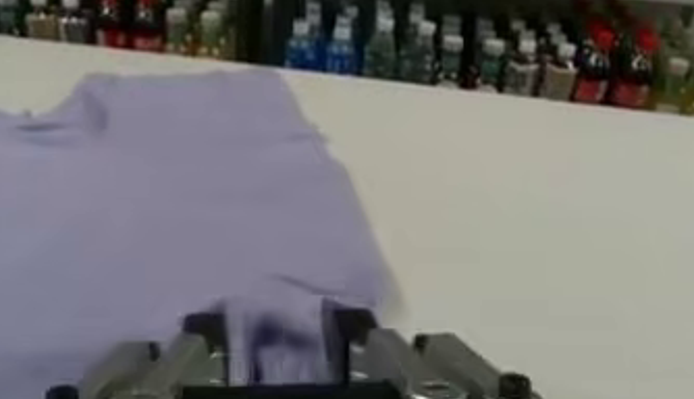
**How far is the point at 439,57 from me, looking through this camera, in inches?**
About 55.0 in.

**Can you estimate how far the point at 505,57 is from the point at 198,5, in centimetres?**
About 63.6 cm.

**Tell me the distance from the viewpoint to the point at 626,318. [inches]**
About 13.8 in.

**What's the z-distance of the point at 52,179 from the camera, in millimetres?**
About 398 mm.

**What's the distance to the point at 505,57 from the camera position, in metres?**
About 1.382 m.

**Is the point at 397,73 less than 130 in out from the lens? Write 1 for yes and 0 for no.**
1

